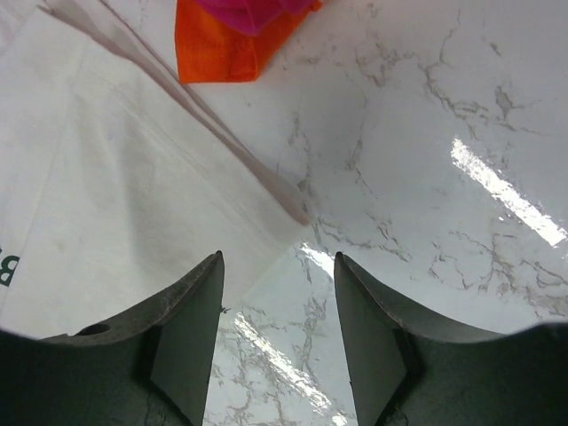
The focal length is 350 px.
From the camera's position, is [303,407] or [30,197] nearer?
[303,407]

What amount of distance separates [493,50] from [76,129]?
0.23 m

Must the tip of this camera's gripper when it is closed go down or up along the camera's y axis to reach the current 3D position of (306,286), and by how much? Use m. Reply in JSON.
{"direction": "down", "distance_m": 0.020}

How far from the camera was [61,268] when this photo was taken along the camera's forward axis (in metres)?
0.26

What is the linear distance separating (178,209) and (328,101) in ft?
0.36

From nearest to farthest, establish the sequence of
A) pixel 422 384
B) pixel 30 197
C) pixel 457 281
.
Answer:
pixel 422 384, pixel 457 281, pixel 30 197

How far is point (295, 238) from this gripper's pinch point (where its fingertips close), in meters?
0.04

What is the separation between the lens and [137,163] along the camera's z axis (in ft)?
0.70

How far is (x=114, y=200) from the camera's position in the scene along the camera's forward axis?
8.94 inches

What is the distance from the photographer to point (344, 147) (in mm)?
172

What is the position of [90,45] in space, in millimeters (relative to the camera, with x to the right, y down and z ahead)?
(-115, -101, 206)

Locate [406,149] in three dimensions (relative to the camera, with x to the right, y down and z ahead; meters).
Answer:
(0.058, -0.030, 0.162)

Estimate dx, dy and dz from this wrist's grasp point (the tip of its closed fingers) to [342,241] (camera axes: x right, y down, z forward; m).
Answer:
(0.033, -0.006, 0.034)

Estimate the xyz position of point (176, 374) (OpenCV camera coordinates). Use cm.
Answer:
(-2.6, 3.9, 8.3)

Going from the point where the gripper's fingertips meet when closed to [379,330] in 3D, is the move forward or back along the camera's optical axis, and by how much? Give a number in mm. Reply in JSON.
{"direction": "back", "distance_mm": 68}

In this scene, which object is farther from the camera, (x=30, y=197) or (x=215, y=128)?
(x=30, y=197)

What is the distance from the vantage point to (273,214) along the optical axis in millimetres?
192

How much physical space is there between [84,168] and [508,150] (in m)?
0.24

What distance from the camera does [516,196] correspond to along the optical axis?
0.15 metres

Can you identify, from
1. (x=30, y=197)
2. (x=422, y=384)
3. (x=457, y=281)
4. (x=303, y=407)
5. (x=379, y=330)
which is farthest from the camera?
(x=30, y=197)

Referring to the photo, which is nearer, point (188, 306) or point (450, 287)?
point (188, 306)

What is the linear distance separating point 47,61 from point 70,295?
0.17 m

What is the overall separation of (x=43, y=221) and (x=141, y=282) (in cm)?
9.3

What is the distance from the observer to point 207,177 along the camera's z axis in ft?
0.66

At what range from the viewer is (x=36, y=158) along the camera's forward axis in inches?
9.56

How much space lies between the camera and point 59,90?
22.1 centimetres

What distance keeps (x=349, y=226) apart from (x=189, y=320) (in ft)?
0.35
